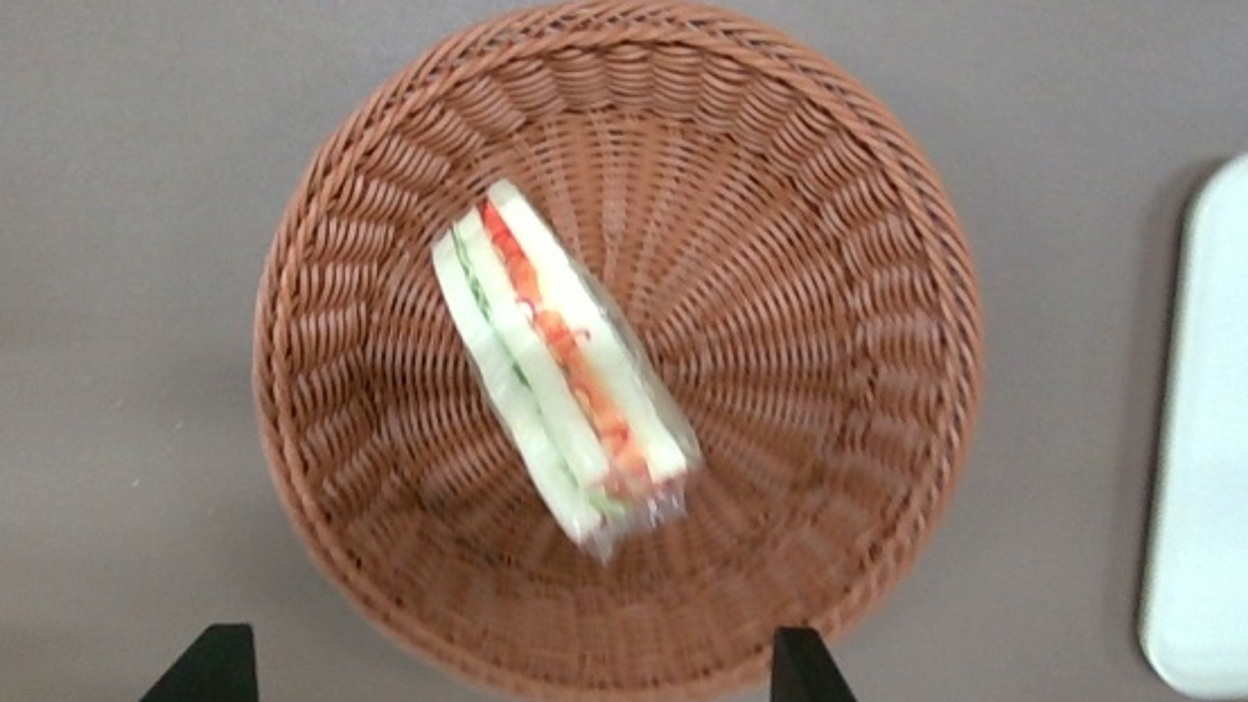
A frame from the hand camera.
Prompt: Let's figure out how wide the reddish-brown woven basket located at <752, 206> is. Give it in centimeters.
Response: 28.8 cm

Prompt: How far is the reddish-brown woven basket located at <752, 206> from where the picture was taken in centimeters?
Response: 37.9 cm

